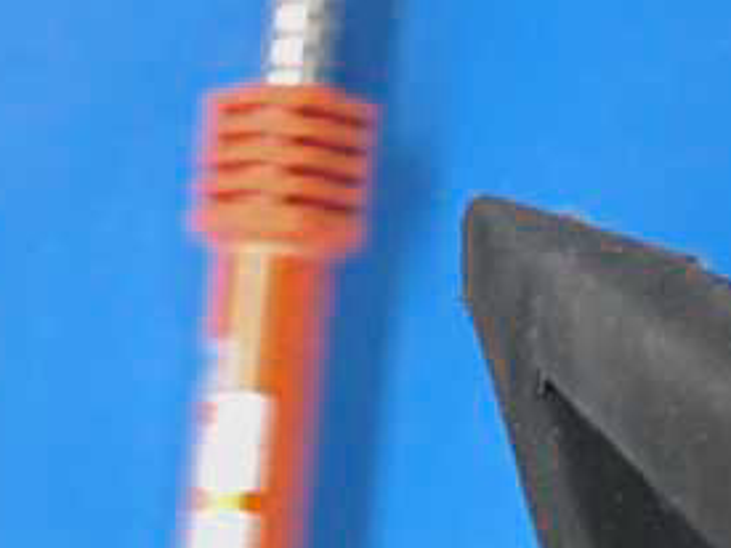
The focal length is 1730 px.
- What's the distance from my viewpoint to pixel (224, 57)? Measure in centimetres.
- 28.6 cm
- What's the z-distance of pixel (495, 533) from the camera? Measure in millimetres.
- 268 mm
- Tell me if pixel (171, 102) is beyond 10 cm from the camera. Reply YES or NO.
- YES
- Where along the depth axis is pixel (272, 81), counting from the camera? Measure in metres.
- 0.274 m
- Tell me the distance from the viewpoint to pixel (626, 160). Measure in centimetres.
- 27.6 cm
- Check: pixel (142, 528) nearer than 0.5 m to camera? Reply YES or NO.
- YES
